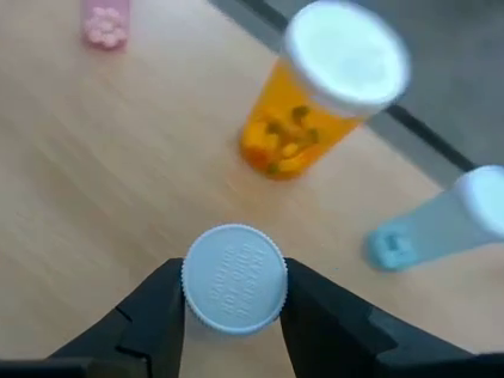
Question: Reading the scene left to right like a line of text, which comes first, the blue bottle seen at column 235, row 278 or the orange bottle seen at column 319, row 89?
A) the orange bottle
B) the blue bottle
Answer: B

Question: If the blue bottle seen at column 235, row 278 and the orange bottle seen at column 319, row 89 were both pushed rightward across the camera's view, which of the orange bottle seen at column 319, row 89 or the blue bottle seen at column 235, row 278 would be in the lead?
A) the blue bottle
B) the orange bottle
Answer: B

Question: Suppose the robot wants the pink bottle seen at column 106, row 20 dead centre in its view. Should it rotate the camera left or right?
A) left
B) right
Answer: A

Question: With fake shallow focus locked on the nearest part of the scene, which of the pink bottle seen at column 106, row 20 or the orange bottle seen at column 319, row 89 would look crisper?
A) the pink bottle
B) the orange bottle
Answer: B

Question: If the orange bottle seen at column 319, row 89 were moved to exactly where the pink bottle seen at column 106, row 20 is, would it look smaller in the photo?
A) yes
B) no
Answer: A

